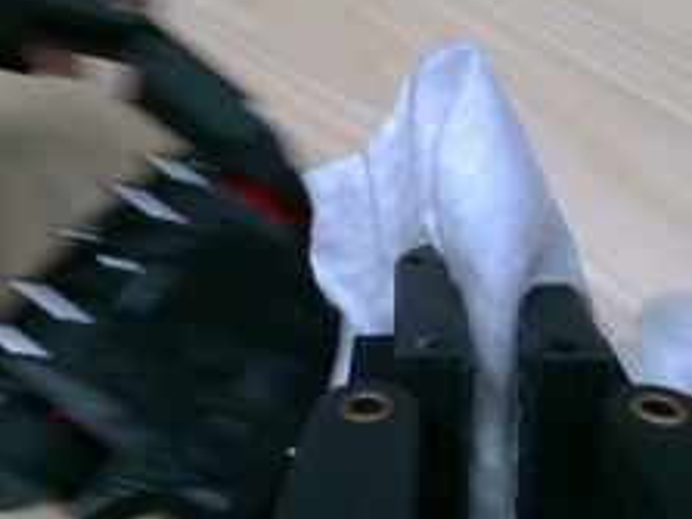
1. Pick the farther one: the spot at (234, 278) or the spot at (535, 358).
the spot at (234, 278)
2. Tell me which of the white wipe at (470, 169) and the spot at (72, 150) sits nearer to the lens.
the white wipe at (470, 169)
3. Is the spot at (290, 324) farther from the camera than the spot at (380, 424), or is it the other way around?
the spot at (290, 324)
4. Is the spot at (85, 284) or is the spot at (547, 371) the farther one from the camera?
the spot at (85, 284)
